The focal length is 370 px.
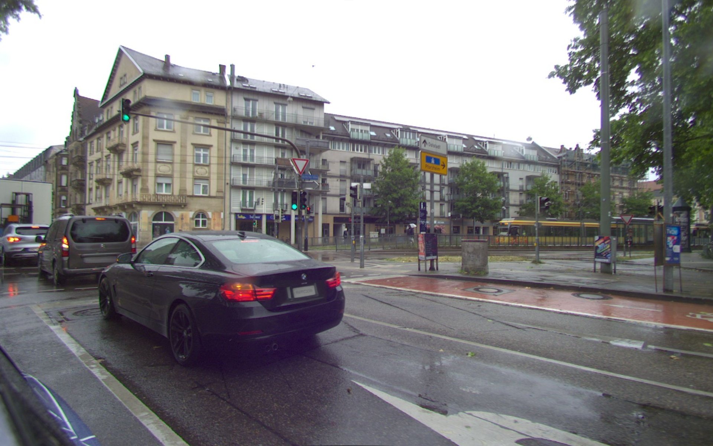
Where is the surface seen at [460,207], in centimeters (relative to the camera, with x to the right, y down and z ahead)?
(1686, -218, 5696)

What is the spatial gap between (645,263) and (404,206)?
99.5 feet

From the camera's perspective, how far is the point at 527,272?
1227 centimetres

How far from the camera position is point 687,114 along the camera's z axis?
16803 mm

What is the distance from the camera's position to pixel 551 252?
117 feet

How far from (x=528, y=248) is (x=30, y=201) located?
3701 cm

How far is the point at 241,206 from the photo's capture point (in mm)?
45407

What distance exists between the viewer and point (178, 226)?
139 ft

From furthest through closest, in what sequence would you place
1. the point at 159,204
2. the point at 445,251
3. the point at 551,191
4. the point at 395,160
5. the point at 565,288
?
the point at 551,191, the point at 395,160, the point at 159,204, the point at 445,251, the point at 565,288

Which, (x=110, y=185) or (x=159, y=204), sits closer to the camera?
(x=159, y=204)

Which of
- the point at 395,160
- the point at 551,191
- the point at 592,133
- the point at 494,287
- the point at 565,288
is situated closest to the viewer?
the point at 565,288

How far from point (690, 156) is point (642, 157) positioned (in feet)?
19.3

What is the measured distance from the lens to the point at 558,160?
74709mm

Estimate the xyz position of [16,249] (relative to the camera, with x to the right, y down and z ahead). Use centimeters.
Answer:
(-1242, 102, 1378)

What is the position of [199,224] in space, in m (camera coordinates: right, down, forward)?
(-17.69, 0.33, 43.39)

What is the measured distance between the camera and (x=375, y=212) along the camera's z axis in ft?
176

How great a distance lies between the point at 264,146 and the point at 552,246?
34297 millimetres

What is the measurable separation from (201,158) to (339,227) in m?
21.7

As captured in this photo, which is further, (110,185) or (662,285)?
(110,185)

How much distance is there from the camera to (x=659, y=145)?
850 inches

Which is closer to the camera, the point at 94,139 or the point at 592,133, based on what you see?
the point at 592,133

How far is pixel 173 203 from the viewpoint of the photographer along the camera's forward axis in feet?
137

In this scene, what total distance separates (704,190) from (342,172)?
148 ft
